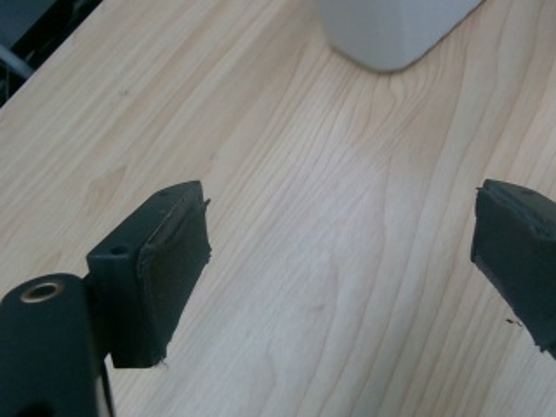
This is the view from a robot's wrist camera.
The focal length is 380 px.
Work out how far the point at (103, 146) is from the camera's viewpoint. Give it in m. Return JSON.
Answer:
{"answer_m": 0.282}
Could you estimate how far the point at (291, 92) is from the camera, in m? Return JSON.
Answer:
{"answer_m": 0.235}
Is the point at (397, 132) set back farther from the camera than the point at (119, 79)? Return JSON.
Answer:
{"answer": false}
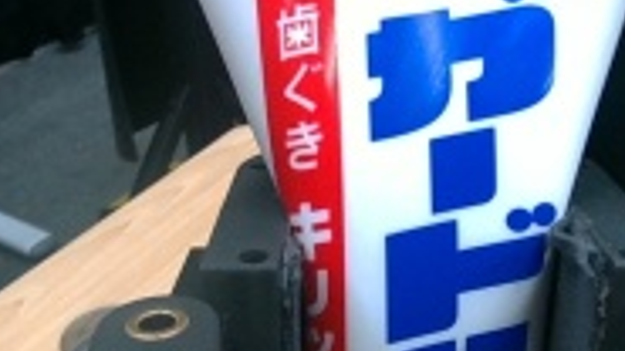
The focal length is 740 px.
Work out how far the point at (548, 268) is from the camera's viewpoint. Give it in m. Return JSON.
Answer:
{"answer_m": 0.091}
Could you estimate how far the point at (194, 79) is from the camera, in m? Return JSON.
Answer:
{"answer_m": 1.415}
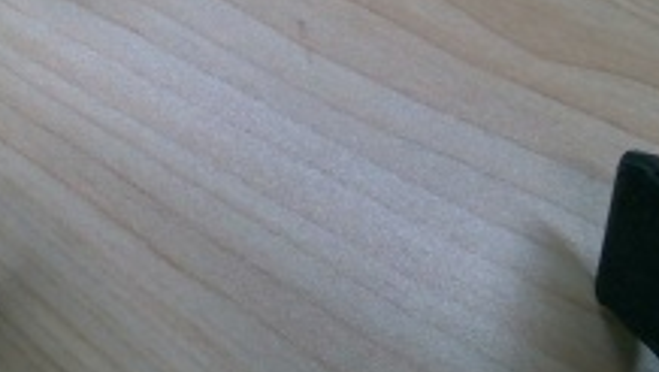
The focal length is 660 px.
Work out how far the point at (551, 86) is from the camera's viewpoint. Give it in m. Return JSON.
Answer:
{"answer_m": 0.121}
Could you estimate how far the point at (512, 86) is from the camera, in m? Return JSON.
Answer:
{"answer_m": 0.120}
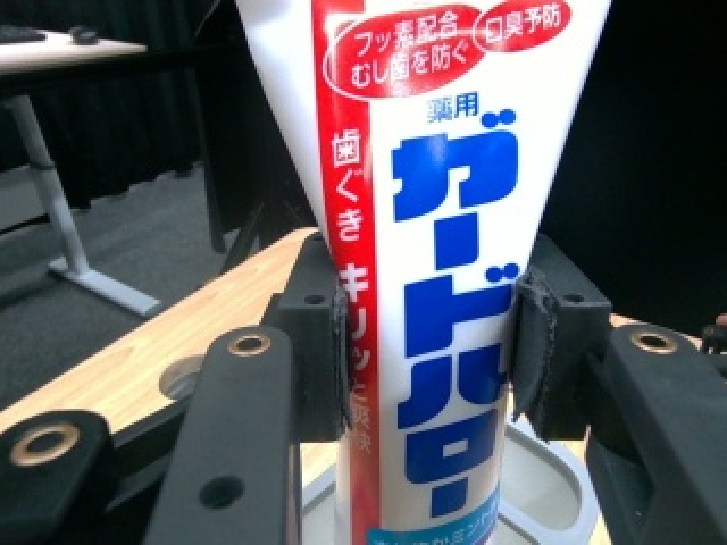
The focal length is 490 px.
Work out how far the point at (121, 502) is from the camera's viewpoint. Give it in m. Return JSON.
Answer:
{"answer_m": 0.064}
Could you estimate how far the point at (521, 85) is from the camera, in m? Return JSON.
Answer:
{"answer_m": 0.077}
